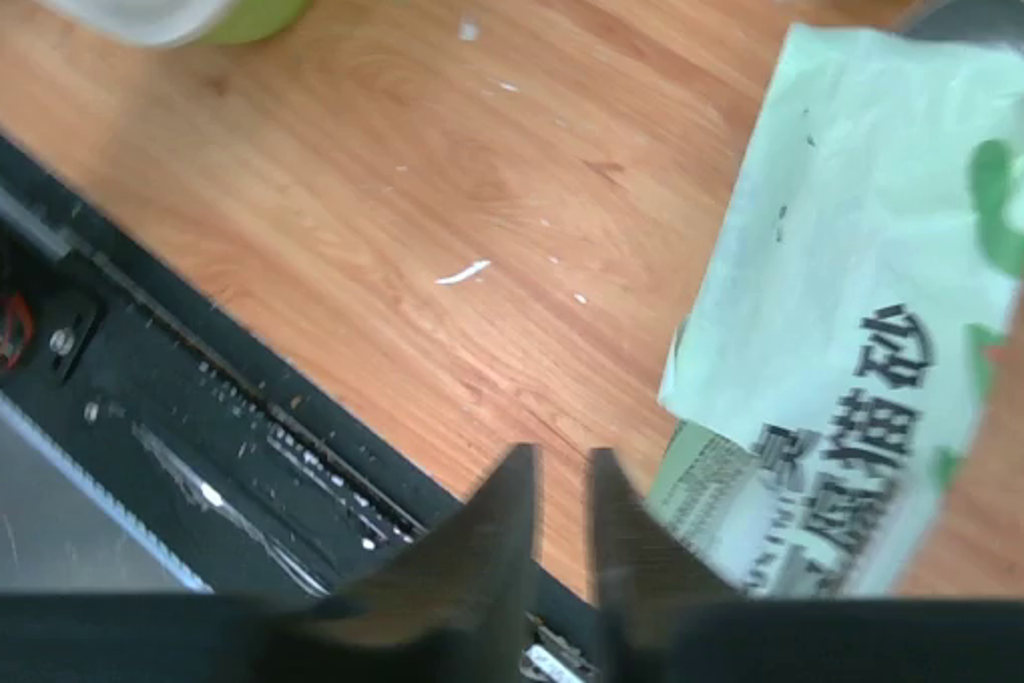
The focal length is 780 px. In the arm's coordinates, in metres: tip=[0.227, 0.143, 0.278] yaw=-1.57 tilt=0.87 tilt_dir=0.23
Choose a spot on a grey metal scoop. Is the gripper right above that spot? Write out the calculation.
Grey metal scoop: pixel (1004, 19)
Where the gripper would land: (681, 408)
Gap right in the image: about 0.124 m
Gap up in the image: about 0.159 m
Image right, in the arm's axes = (cos(yaw), sin(yaw)) = (cos(-1.57), sin(-1.57)) = (0.001, -1.000)
Image up, in the arm's axes = (-sin(yaw), cos(yaw)) = (1.000, 0.001)
Move = gap right * image right + gap up * image up = 0.124 * (0.001, -1.000) + 0.159 * (1.000, 0.001) = (0.159, -0.124) m
Target = tip + move = (0.227, 0.143) + (0.159, -0.124) = (0.386, 0.019) m
Length of the move = sqrt(0.159^2 + (-0.124)^2) = 0.202 m
Lined up (within 0.02 m)? 0.202 >= 0.02, so no
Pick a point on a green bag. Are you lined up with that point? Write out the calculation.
Green bag: pixel (864, 270)
Where the gripper would land: (681, 408)
Gap right in the image: about 0.064 m
Gap up in the image: about 0.049 m
Image right, in the arm's axes = (cos(yaw), sin(yaw)) = (cos(-1.57), sin(-1.57)) = (0.001, -1.000)
Image up, in the arm's axes = (-sin(yaw), cos(yaw)) = (1.000, 0.001)
Move = gap right * image right + gap up * image up = 0.064 * (0.001, -1.000) + 0.049 * (1.000, 0.001) = (0.049, -0.064) m
Target = tip + move = (0.227, 0.143) + (0.049, -0.064) = (0.276, 0.079) m
Length of the move = sqrt(0.049^2 + (-0.064)^2) = 0.081 m
Lined up (within 0.02 m)? 0.081 >= 0.02, so no
